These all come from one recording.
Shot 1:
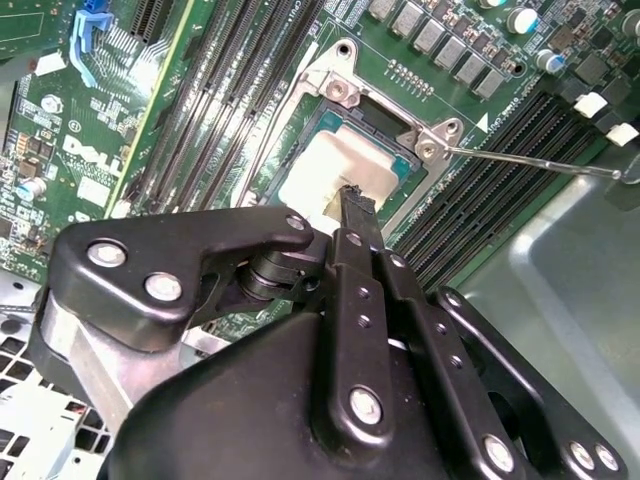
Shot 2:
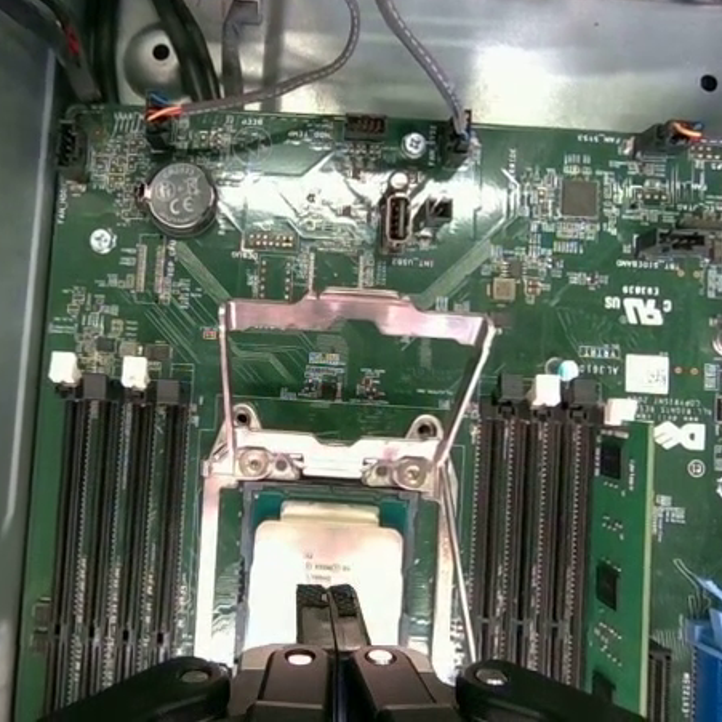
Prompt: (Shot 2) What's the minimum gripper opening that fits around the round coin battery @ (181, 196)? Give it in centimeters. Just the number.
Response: 2.1

